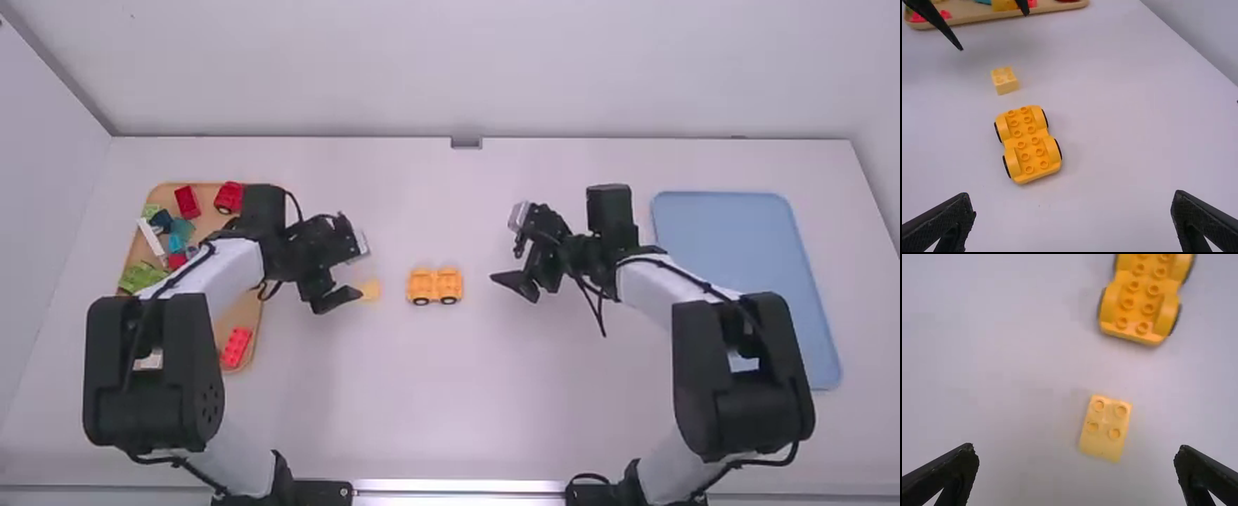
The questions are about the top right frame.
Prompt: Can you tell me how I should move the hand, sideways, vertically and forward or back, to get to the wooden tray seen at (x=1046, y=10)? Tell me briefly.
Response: Looks like 5.4 cm left, 10.8 cm up and 43.0 cm forward.

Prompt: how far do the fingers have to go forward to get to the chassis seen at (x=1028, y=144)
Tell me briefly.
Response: 13.2 cm forward.

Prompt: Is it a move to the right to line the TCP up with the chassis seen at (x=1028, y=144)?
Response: no

